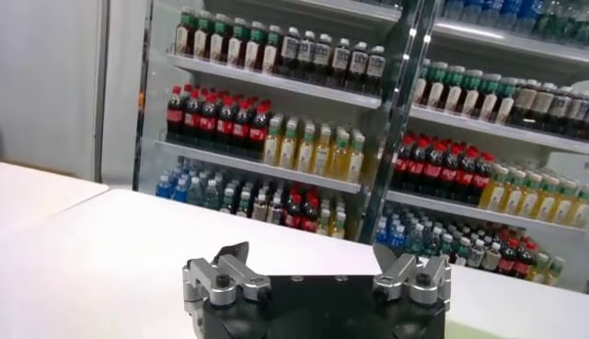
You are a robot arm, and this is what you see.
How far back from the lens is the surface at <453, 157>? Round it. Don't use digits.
One hundred twenty-nine centimetres.
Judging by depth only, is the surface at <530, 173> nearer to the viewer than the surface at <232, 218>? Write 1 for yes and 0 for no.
0
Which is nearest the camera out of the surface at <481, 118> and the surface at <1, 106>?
The surface at <481, 118>.
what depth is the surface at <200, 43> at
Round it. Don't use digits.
One hundred twenty-five centimetres.
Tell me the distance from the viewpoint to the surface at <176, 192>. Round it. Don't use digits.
One hundred thirty-four centimetres.
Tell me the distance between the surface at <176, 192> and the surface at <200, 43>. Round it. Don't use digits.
Sixty-four centimetres.
